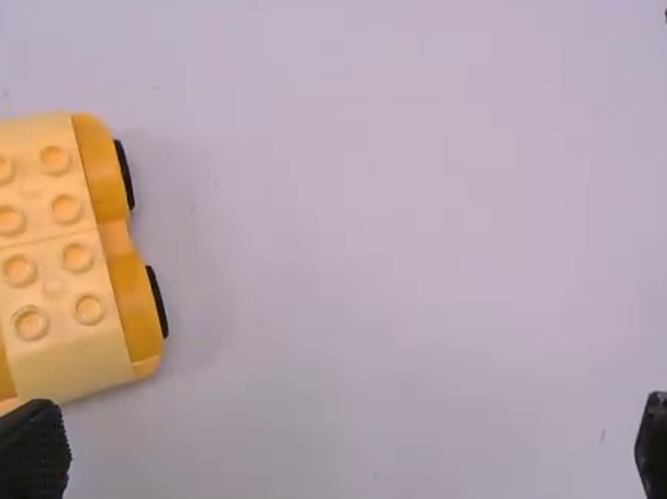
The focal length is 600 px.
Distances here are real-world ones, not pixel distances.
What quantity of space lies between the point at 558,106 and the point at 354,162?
4.97 inches

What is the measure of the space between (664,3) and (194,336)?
350 millimetres

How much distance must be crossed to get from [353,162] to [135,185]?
0.302 ft

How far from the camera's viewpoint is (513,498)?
251 mm

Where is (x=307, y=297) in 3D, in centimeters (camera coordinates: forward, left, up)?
(24.1, 1.0, -1.9)

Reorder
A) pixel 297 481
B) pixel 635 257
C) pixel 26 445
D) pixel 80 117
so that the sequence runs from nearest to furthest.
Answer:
pixel 26 445 → pixel 80 117 → pixel 297 481 → pixel 635 257

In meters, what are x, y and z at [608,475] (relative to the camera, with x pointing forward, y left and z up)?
(0.268, -0.123, -0.101)

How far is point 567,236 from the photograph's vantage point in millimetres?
291

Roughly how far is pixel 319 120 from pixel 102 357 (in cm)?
13.6

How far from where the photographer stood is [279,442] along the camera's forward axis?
22.6 centimetres

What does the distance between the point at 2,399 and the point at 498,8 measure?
11.36 inches

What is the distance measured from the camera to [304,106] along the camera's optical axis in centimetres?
26.0

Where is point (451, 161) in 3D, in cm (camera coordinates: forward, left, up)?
(27.9, -5.6, 4.2)

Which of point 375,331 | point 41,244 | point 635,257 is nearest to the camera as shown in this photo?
point 41,244

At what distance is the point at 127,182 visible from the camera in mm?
212

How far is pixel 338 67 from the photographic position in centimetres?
27.0

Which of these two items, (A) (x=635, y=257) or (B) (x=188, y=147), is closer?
(B) (x=188, y=147)

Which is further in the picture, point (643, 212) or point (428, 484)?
point (643, 212)

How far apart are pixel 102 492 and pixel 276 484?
5.9 cm

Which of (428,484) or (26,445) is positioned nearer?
(26,445)

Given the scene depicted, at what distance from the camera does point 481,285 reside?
26.9 cm

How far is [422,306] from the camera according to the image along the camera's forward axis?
25.7cm

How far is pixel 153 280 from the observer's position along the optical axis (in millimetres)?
203
